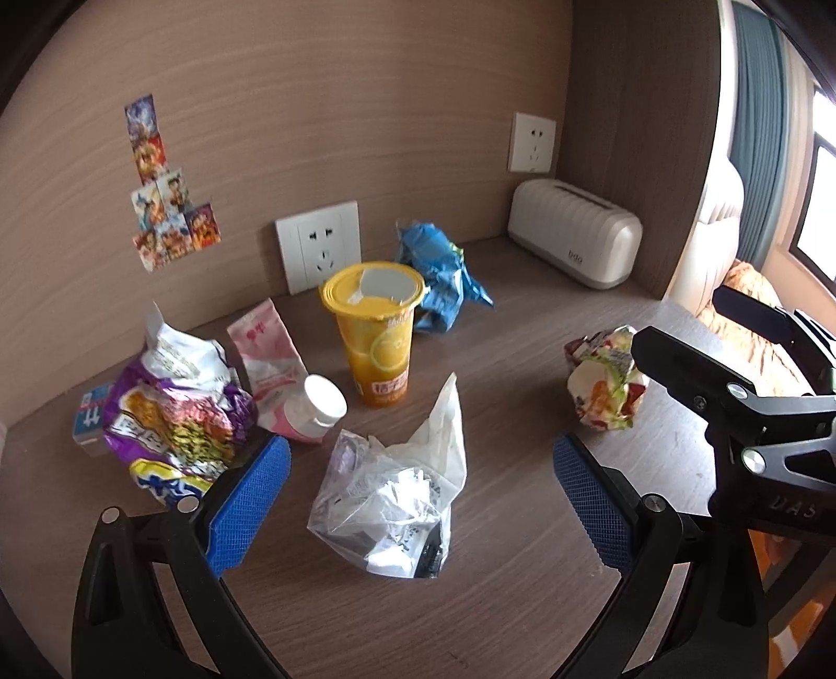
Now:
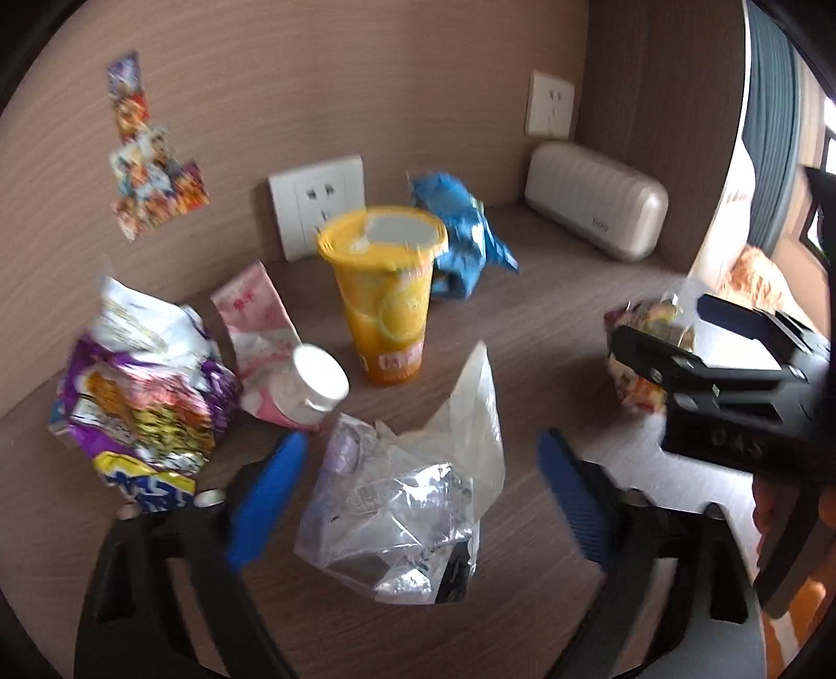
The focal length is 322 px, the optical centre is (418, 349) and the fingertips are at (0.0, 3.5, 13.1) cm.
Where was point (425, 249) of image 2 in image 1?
[407, 302]
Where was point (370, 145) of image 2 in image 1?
[365, 189]
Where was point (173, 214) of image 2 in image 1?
[189, 250]
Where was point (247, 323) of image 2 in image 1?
[258, 351]
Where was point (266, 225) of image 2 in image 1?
[272, 262]
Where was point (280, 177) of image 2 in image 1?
[285, 221]
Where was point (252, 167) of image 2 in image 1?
[258, 210]
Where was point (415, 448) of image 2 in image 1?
[399, 456]
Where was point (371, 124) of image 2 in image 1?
[365, 170]
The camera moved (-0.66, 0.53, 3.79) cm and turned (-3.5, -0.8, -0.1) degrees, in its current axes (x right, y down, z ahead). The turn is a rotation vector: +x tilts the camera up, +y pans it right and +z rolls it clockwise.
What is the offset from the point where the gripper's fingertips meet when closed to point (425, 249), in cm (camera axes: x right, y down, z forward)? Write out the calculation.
Same point in image 1: (407, 302)
Lens distortion: small
Corrected for the turn = (407, 302) rotated by (3.5, 0.8, 0.1) degrees = (412, 282)
Shift in y = 282 − 249 = 33 px
Pixels from centre = 282 − 349 = -67 px
Depth = (focal length × move down − pixels from centre × move ahead) ÷ shift = (322 × 0.53 − (-67) × 3.79) ÷ 33 = (170.66 − (-253.93)) ÷ 33 = 424.59 ÷ 33 = 12.9 cm
Right of the camera = (x − centre x) × depth ÷ focal length = (425 − 418) × 12.9 ÷ 322 = 0.3 cm
Down from the camera = (y − centre y) × depth ÷ focal length = (249 − 349) × 12.9 ÷ 322 = -4.0 cm
From the fingertips = (right, down, depth) − fingertips = (0.3, -4.0, 12.9) − (0.0, 3.5, 13.1) = (0.3, -7.5, -0.2) cm
Between the fingers? no
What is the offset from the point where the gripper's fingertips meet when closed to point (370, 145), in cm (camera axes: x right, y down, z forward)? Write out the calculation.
Same point in image 1: (365, 189)
Lens distortion: too large to triangulate
Depth by eye ≈ 24.8 cm
Right of the camera ≈ -4.4 cm
Down from the camera ≈ -18.6 cm
From the fingertips = (right, down, depth) − fingertips = (-4.4, -18.6, 24.8) − (0.0, 3.5, 13.1) = (-4.4, -22.1, 11.7) cm
Between the fingers? no
